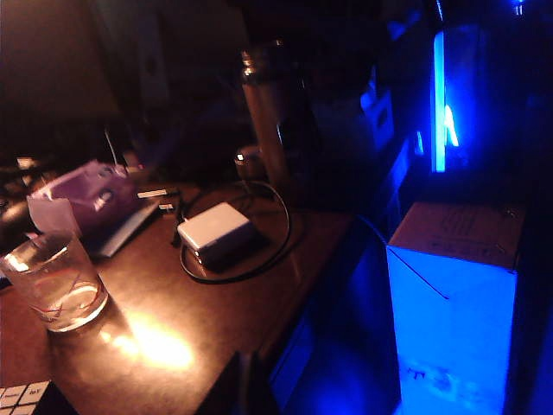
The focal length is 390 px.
Supposing the image were spun a quarter turn four times, would the cup lie to the left or right of the white charger?
=> left
After rotating the image 180 degrees, is the cup on the right or left of the white charger?
=> right
